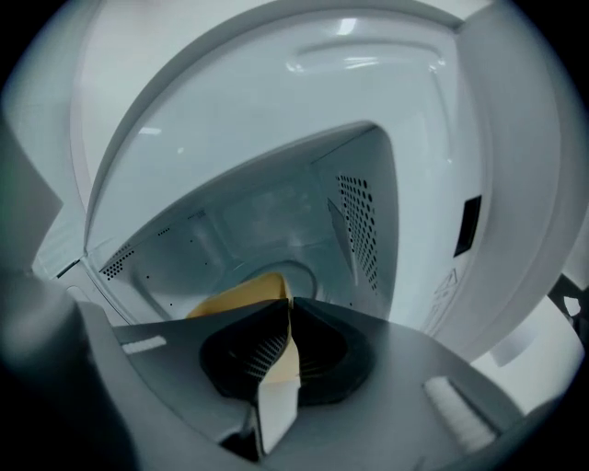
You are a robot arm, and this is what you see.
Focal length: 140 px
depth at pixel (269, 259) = 31 centimeters
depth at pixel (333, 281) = 23 centimeters
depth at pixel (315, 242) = 31 centimeters
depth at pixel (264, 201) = 29 centimeters
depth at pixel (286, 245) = 32 centimeters
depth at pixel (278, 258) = 31 centimeters
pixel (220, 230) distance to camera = 32 centimeters
